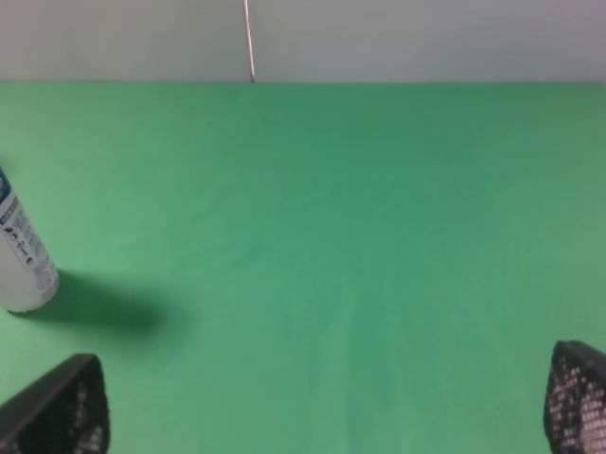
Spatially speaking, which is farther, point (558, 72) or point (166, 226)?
point (558, 72)

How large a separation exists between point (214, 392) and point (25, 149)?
14.16 inches

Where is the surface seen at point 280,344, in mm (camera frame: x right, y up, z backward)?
(-15, -84, -420)

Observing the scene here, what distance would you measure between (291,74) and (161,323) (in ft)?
1.202

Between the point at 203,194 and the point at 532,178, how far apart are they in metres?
0.317

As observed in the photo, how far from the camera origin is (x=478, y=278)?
464 mm

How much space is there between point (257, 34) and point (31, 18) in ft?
0.806

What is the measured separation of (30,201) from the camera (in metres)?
0.537

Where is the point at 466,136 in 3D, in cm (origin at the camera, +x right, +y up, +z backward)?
(17.5, 10.0, -60.4)

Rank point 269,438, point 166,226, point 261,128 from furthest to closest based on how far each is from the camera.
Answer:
1. point 261,128
2. point 166,226
3. point 269,438

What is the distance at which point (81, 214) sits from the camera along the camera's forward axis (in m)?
0.524

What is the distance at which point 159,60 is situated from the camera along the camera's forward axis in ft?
2.183

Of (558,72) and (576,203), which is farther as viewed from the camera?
(558,72)

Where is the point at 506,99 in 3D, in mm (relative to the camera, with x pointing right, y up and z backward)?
(234, 150, -655)

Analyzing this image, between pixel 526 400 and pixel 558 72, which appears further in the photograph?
pixel 558 72

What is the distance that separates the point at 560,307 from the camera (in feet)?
1.452

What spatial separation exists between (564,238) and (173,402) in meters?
0.348

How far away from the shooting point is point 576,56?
664mm

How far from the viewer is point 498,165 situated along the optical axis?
0.570 metres

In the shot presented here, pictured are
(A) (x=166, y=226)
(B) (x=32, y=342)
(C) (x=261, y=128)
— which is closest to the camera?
(B) (x=32, y=342)

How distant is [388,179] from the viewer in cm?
55.6

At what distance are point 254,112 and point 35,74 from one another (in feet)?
0.879

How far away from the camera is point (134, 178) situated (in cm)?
56.0
